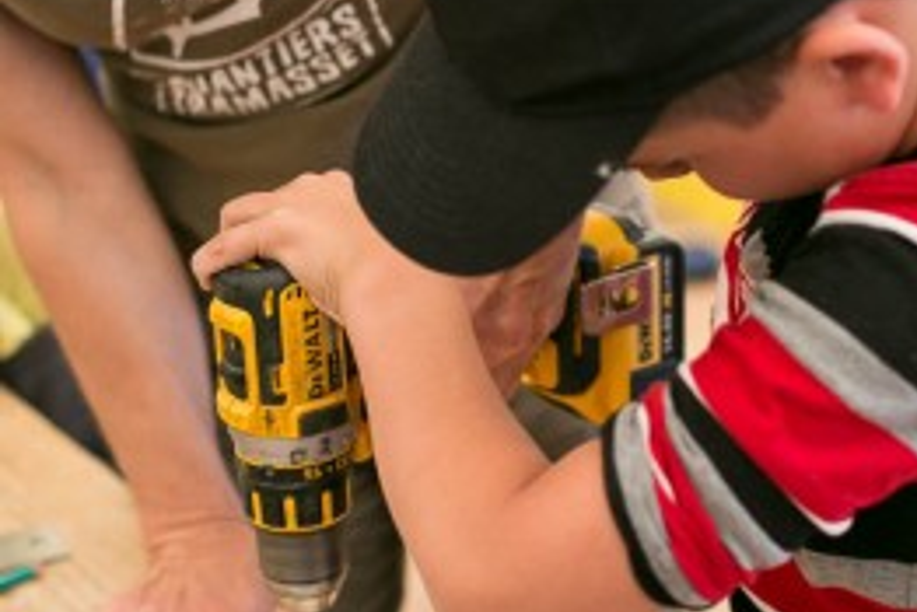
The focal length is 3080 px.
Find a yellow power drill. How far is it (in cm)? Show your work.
Location: (330, 428)
Endpoints: (239, 477), (680, 267)
Size in pixels = √((680 − 239)² + (477 − 267)²) = 488 px
Physical size ≈ 19.4 cm
Distance = focal length × physical size / size in pixels = 3080 × 19.4 / 488 = 122.4 cm
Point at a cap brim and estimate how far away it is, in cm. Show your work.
Location: (477, 166)
Endpoints: (358, 155), (603, 180)
Size in pixels = √((603 − 358)² + (180 − 155)²) = 246 px
Physical size ≈ 8.3 cm
Distance = focal length × physical size / size in pixels = 3080 × 8.3 / 246 = 103.9 cm
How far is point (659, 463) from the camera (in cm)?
102.5
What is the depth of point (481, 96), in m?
1.026
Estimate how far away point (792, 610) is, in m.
1.170
